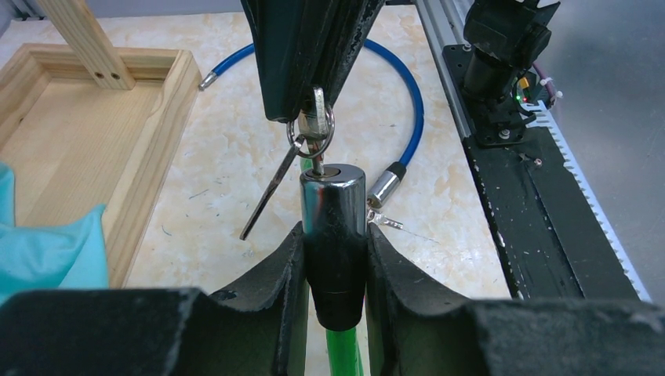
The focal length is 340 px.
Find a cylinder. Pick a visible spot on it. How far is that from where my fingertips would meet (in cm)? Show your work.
Where the fingertips would meet: pixel (338, 232), depth: about 14.9 cm
Cylinder: pixel (333, 204), depth: about 10.1 cm
Ahead = object depth - fingertip depth = 10.1 - 14.9 = -4.8 cm
Right of the fingertips: about -0.1 cm
Down from the fingertips: about -1.5 cm
Total distance = sqrt(ahead^2 + right^2 + down^2) = sqrt((-4.8)^2 + (-0.1)^2 + (-1.5)^2) = 5.0 cm
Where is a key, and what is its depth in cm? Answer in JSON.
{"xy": [245, 231], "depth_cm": 37.5}
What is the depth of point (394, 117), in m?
0.465
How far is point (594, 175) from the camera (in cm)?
41.1
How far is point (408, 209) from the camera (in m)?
0.391
